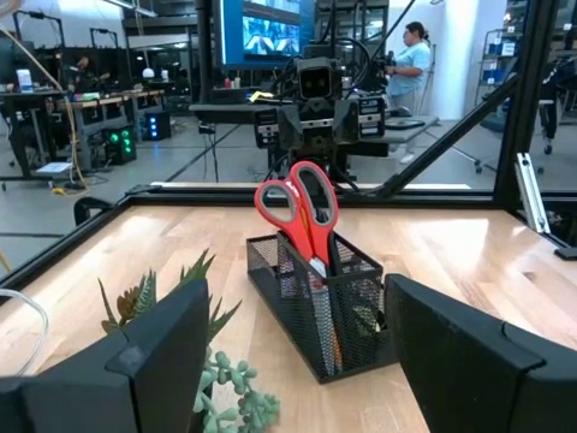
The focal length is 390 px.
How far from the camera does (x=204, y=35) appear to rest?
132.2 cm

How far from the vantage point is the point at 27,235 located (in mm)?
2725

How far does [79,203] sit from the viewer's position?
692 mm

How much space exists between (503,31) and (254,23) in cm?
405.6

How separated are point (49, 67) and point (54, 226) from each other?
2.161 m

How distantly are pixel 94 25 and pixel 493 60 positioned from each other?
15.584 ft

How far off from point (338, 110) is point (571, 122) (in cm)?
535.6

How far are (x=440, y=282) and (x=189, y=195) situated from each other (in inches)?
19.52

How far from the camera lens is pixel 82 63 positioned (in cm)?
424.5

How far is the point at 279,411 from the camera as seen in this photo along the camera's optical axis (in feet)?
0.983

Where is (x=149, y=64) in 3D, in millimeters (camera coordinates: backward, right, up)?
(-4869, -1791, 1955)

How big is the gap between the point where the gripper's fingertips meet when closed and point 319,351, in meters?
0.240

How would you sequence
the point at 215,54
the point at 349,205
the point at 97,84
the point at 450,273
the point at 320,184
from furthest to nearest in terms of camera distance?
the point at 97,84 → the point at 215,54 → the point at 349,205 → the point at 450,273 → the point at 320,184

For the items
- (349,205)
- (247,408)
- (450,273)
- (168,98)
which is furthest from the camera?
(168,98)

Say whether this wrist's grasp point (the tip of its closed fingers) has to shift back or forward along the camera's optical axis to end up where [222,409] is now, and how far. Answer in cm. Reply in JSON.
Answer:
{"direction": "forward", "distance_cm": 15.4}

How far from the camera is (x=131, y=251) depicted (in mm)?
562

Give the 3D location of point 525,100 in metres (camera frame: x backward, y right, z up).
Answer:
(-0.682, 0.394, 0.194)

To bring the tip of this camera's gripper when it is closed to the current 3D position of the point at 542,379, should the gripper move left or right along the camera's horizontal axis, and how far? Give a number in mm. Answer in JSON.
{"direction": "right", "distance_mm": 35}

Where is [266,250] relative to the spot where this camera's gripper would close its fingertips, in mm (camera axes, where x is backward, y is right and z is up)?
(-356, -29, -21)

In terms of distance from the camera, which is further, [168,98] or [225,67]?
[168,98]

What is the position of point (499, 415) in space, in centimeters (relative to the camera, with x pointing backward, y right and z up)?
(-6.5, 3.4, -3.2)

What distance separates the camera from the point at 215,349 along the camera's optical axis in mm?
364

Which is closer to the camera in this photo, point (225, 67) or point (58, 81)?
point (225, 67)

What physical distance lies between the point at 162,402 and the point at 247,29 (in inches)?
56.54

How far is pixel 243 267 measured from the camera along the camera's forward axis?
521 mm

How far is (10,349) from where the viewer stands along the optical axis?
35.2 centimetres

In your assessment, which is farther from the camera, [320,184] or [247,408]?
[320,184]
